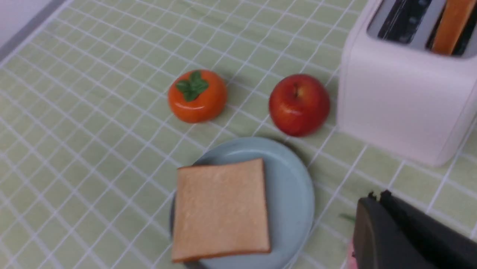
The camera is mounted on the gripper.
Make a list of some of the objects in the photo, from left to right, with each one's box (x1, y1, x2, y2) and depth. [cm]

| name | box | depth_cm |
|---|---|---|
| orange tomato | [168, 69, 227, 123] | 49.0 |
| bread slice | [172, 158, 271, 263] | 41.5 |
| gray plate | [186, 137, 315, 269] | 42.9 |
| red apple | [269, 74, 330, 137] | 41.8 |
| white toaster | [337, 0, 477, 166] | 31.3 |
| brown toast | [432, 0, 477, 55] | 25.8 |

